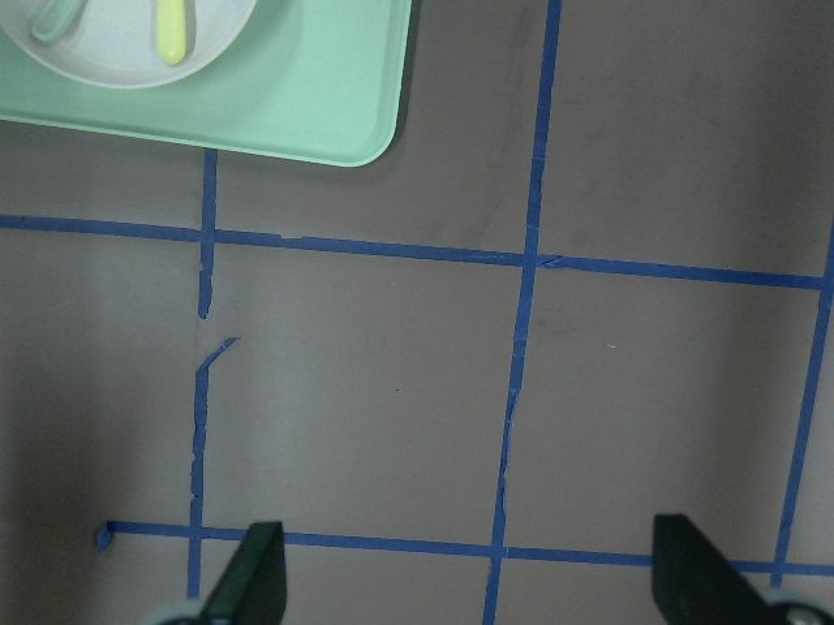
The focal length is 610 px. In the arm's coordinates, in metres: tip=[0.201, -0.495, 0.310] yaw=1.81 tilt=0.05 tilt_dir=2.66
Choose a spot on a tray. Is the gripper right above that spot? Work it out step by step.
Tray: at (305, 87)
Where the gripper would land: (425, 361)
Offset right in the image ≈ -0.084 m
Offset up in the image ≈ 0.208 m
Image right, in the arm's axes = (cos(yaw), sin(yaw)) = (cos(1.81), sin(1.81)) = (-0.237, 0.972)
Image up, in the arm's axes = (-sin(yaw), cos(yaw)) = (-0.972, -0.237)
Move = offset right · image right + offset up · image up = -0.084 · (-0.237, 0.972) + 0.208 · (-0.972, -0.237) = (-0.182, -0.131) m
Goal = tip + move = (0.201, -0.495) + (-0.182, -0.131) = (0.019, -0.626) m
Distance to move = √((-0.182)² + (-0.131)²) = 0.224 m
Lined up (within 0.02 m)? 0.224 ≥ 0.02, so no
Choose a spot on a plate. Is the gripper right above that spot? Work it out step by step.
Plate: at (108, 48)
Where the gripper would land: (425, 361)
Offset right in the image ≈ -0.225 m
Offset up in the image ≈ 0.238 m
Image right, in the arm's axes = (cos(yaw), sin(yaw)) = (cos(1.81), sin(1.81)) = (-0.237, 0.972)
Image up, in the arm's axes = (-sin(yaw), cos(yaw)) = (-0.972, -0.237)
Move = offset right · image right + offset up · image up = -0.225 · (-0.237, 0.972) + 0.238 · (-0.972, -0.237) = (-0.178, -0.275) m
Goal = tip + move = (0.201, -0.495) + (-0.178, -0.275) = (0.023, -0.770) m
Distance to move = √((-0.178)² + (-0.275)²) = 0.328 m
Lined up (within 0.02 m)? 0.328 ≥ 0.02, so no
